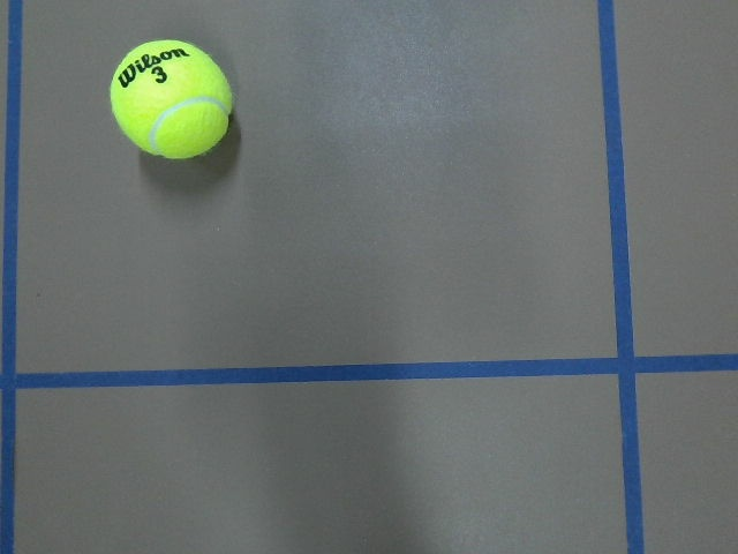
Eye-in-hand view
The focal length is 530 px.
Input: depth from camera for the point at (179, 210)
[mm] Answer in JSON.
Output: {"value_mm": 356}
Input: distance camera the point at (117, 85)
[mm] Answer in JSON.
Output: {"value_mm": 302}
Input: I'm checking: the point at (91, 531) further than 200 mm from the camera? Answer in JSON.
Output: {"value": true}
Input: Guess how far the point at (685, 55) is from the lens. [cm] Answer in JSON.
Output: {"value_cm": 33.9}
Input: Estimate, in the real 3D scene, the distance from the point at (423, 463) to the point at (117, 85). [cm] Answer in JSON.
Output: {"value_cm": 29.0}
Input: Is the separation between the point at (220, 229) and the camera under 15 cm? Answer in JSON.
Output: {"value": false}
